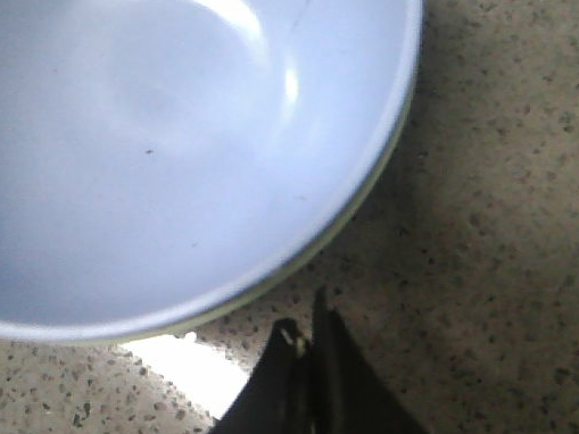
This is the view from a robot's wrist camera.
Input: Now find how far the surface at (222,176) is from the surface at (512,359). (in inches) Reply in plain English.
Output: A string stretched from the surface at (512,359) to the surface at (222,176) would measure 3.7 inches.
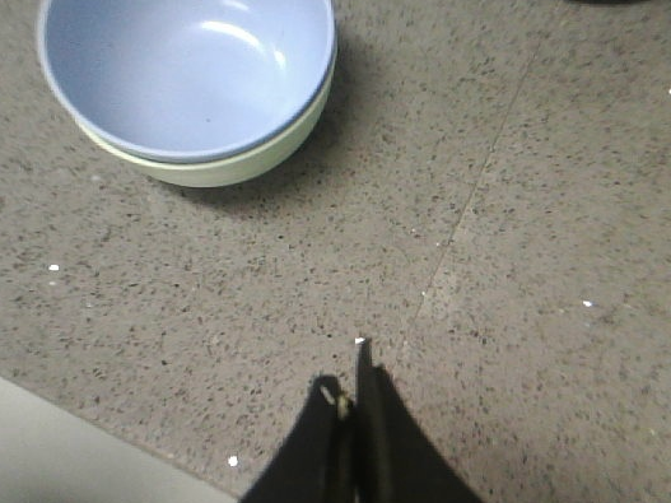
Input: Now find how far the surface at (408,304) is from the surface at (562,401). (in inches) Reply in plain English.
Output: A string stretched from the surface at (562,401) to the surface at (408,304) would measure 3.2 inches.
